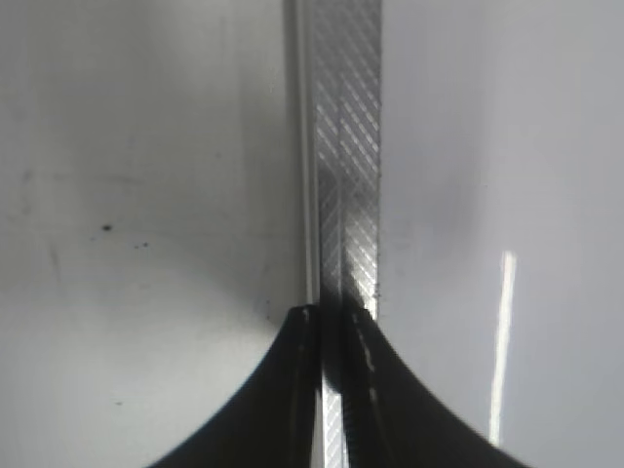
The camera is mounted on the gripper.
straight-line distance the ridged grey frame strip @ (346, 146) to the surface at (472, 364): 3 inches
the surface at (188, 17) to the surface at (70, 81) dist: 1 inch
the surface at (206, 255) to the surface at (586, 359) dist: 5 inches
the surface at (64, 97) depth: 4 inches
the surface at (188, 17) distance to camera: 4 inches
the surface at (70, 81) camera range: 4 inches
the ridged grey frame strip @ (346, 146) depth from viewpoint: 4 inches
the surface at (472, 364) camera range: 6 inches
